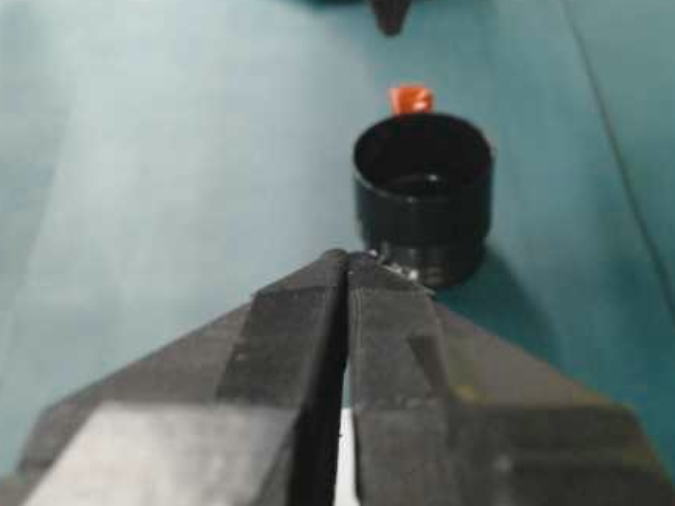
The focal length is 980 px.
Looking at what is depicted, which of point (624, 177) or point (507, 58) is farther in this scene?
point (507, 58)

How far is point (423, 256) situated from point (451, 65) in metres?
0.234

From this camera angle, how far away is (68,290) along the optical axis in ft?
1.745

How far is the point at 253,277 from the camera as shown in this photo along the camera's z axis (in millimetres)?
524

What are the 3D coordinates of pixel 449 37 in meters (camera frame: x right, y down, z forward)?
(0.081, -0.155, 0.699)

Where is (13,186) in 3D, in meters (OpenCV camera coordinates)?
(-0.200, -0.041, 0.609)

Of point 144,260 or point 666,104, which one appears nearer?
point 144,260

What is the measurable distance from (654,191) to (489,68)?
16.5cm

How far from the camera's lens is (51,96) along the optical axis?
0.686 m

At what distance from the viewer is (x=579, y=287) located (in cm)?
49.5

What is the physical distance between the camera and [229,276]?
0.527 meters

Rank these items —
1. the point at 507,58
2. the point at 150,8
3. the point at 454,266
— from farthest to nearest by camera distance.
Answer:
the point at 150,8 → the point at 507,58 → the point at 454,266

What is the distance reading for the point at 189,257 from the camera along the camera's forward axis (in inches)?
21.34

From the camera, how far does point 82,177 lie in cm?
61.0

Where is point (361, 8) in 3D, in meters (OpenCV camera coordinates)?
(0.018, -0.187, 0.743)

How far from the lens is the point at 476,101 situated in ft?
2.083

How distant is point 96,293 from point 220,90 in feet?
0.665

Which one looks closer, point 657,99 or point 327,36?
point 657,99

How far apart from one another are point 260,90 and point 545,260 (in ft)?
0.827

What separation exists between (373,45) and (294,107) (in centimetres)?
9.2

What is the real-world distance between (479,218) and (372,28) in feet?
0.945

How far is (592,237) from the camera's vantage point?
0.524 meters

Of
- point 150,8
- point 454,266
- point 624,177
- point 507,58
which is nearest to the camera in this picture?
point 454,266
